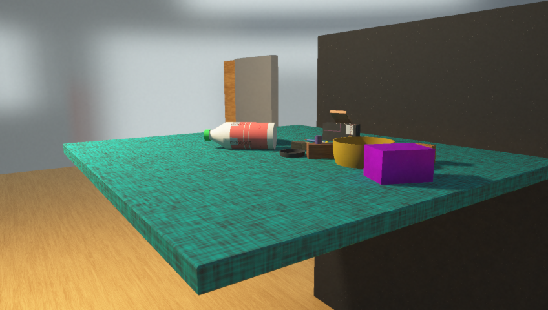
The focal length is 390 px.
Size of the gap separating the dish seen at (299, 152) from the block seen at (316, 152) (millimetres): 5
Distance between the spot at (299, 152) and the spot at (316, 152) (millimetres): 72
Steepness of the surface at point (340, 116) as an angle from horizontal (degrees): 39
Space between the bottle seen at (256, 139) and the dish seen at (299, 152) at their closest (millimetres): 43
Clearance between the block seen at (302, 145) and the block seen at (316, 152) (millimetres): 78
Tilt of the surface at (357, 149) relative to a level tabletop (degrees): 88
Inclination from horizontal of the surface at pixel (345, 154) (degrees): 84
